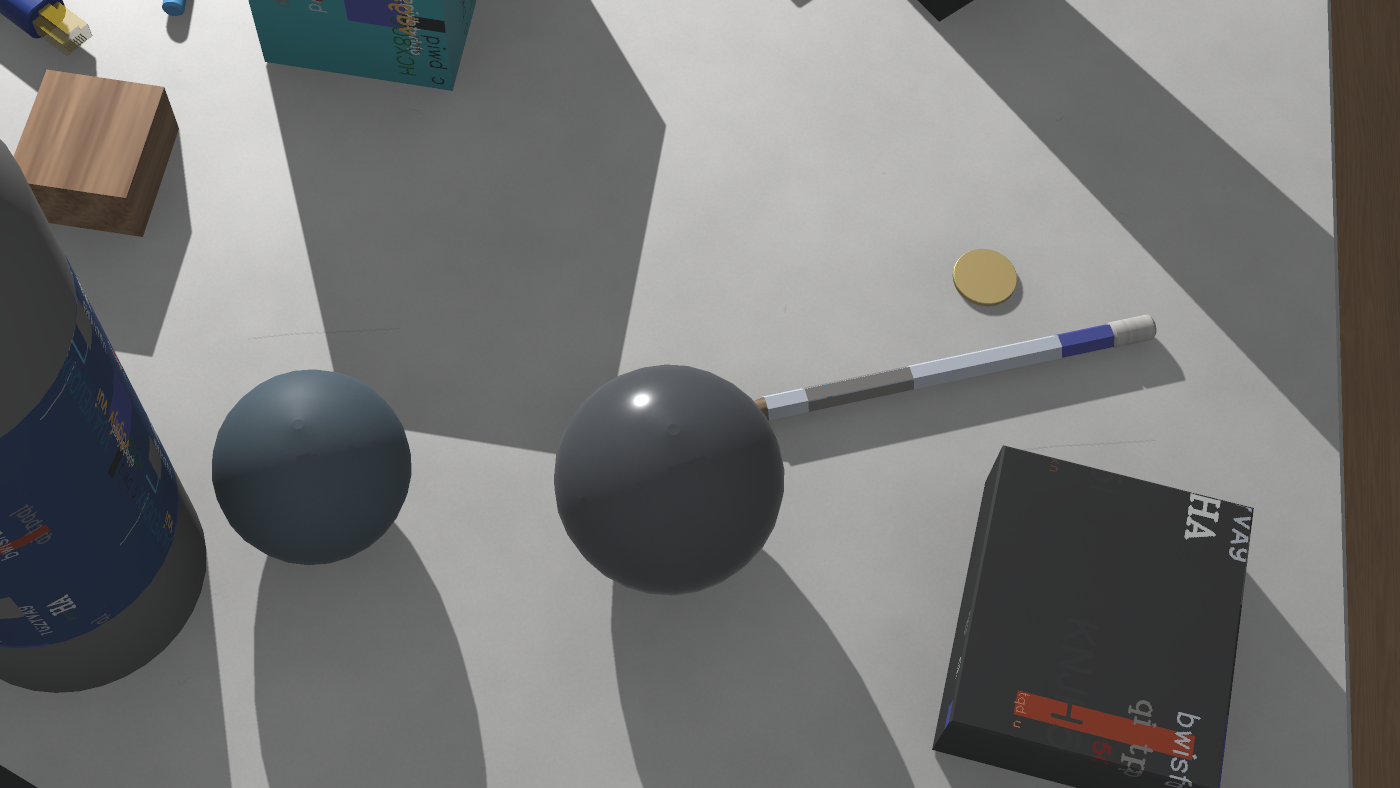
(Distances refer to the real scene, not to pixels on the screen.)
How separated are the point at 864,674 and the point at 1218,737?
10.2 centimetres

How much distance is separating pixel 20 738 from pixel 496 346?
0.183 m

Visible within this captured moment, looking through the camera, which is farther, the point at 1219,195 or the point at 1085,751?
the point at 1219,195

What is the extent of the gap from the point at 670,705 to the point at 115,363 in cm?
18.7

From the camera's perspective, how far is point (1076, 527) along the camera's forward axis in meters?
0.522

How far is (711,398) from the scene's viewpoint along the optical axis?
497 millimetres

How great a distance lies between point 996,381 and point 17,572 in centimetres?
30.1

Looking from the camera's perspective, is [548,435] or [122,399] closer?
[122,399]

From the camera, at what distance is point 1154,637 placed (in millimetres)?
508

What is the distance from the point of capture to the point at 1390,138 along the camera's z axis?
149.6cm

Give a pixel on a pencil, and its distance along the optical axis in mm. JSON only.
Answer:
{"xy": [958, 367], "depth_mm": 568}

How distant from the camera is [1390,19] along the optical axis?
1.554 m

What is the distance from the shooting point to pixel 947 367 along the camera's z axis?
0.568 meters

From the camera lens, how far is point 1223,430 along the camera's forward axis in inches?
22.51

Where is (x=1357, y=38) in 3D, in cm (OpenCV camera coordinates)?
(56.9, -30.7, 154.3)

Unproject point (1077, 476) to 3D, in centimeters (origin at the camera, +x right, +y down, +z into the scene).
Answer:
(11.2, 2.4, 53.0)

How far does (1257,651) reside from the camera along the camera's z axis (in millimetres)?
538
